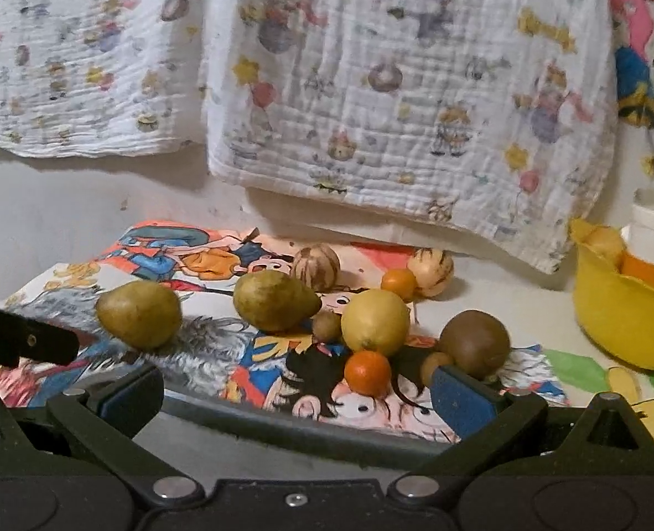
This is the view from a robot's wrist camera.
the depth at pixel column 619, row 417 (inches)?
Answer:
Around 2.8 in
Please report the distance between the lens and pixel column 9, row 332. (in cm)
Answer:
Around 11.8 cm
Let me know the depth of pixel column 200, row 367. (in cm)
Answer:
Around 30.2 cm
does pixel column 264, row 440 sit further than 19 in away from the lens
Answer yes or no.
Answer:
No
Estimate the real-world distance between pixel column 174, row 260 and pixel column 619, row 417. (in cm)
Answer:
Around 46.0 cm
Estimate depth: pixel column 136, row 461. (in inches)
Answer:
Around 2.3 in
